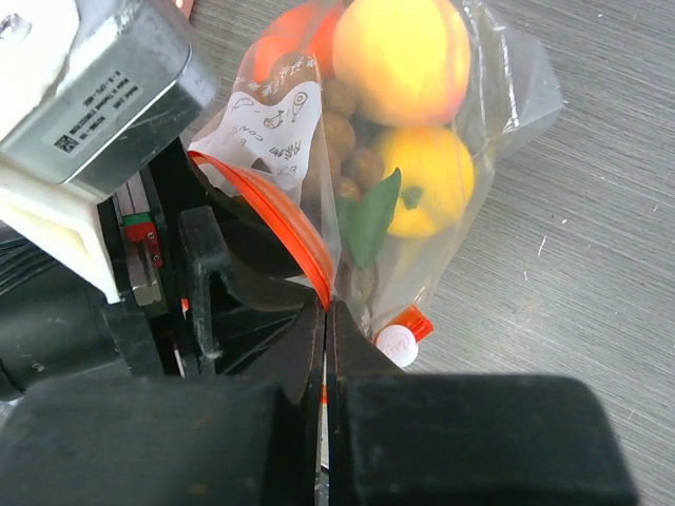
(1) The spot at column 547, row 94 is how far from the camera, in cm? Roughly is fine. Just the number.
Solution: 32
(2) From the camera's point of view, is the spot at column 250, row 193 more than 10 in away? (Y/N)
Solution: N
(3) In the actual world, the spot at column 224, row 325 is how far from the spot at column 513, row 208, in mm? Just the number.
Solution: 264
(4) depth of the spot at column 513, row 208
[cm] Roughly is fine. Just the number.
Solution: 33
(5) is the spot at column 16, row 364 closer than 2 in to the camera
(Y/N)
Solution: N
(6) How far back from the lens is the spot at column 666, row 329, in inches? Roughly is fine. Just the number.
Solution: 12
